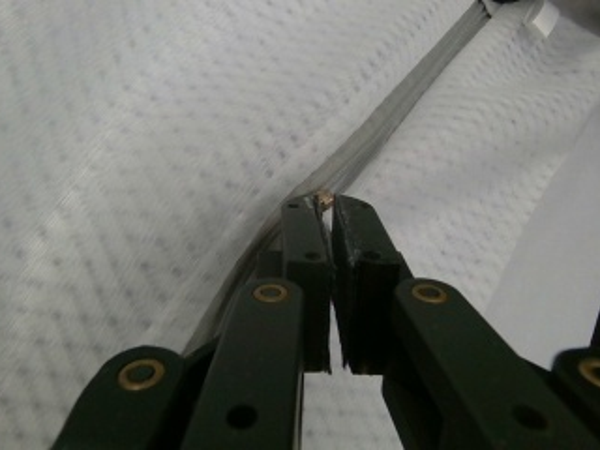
Q1. Please report the distance between the lens and the spot at (195, 254). Give it in metres.
A1. 0.106

Q2. Does the spot at (291, 274) fall at a range of less than 0.13 metres from the camera? Yes or no?
A2. Yes.

Q3. The spot at (537, 274) is how far from the camera, in metres?
A3. 0.191

Q4. Can you tell if the spot at (578, 57) is closer to the camera than the spot at (19, 274)? Yes or no?
A4. No.

Q5. please estimate depth for the spot at (287, 218)
Give it in metres.
A5. 0.097

Q6. Please tell me the depth of the spot at (338, 224) as seen from the camera. Give it in metres.
A6. 0.098

